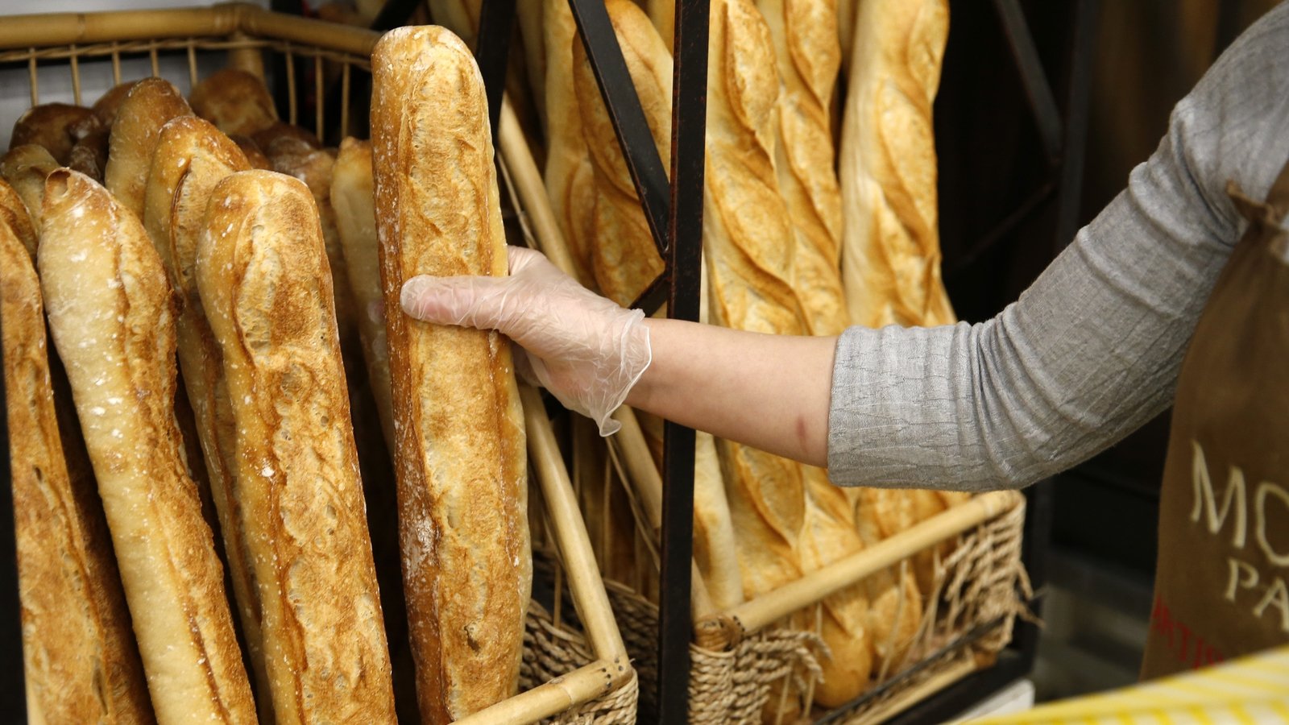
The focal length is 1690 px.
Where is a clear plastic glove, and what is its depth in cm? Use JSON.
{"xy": [545, 329], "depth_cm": 109.9}
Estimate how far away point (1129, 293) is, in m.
1.03
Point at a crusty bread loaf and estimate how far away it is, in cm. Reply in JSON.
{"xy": [449, 377], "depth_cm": 106.8}
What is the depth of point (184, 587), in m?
0.97
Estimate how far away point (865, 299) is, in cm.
139.5
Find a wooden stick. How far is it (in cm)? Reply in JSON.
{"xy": [868, 560], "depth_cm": 129.9}
